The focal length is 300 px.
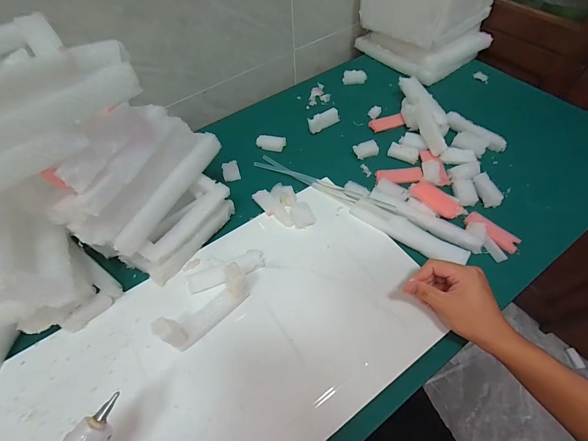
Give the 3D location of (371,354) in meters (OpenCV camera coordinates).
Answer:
(0.097, 0.168, 0.382)

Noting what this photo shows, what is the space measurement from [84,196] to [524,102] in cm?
80.5

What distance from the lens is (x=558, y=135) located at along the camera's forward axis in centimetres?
60.9

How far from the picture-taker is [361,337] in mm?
394

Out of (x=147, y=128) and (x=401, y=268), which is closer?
(x=147, y=128)

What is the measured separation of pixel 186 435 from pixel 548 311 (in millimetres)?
1154

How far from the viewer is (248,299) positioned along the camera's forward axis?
417 mm

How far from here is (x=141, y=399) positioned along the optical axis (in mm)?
355

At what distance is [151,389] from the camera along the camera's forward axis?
14.20 inches

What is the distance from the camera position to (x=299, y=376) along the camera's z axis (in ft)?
1.210

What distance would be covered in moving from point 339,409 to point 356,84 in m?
0.635

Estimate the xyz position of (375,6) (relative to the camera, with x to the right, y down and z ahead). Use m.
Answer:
(0.176, -0.464, 0.662)

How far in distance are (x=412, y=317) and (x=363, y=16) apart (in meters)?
0.661

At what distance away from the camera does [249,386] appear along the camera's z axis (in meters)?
0.363

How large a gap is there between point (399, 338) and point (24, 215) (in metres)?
0.460

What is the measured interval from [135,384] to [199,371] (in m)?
0.075

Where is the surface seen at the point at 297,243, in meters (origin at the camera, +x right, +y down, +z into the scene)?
(0.005, 0.035, 0.468)

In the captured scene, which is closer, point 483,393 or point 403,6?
point 403,6

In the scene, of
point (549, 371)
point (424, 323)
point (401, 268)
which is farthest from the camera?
point (401, 268)

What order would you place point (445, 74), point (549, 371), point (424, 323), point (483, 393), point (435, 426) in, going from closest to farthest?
point (549, 371)
point (424, 323)
point (435, 426)
point (445, 74)
point (483, 393)

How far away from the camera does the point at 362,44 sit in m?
0.755

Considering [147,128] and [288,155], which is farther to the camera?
[288,155]

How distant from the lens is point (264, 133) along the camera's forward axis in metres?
0.610
